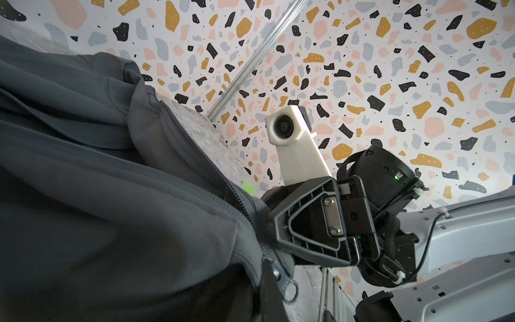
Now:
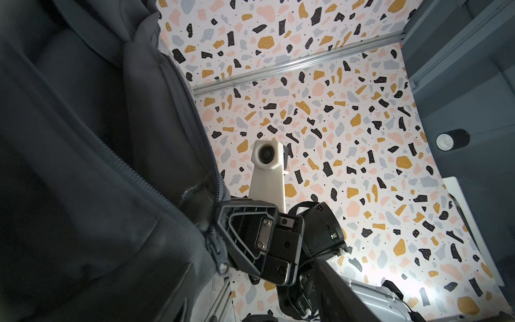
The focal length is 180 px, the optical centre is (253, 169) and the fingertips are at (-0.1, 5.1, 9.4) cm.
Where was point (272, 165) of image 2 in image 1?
[296, 136]
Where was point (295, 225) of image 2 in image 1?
[353, 188]
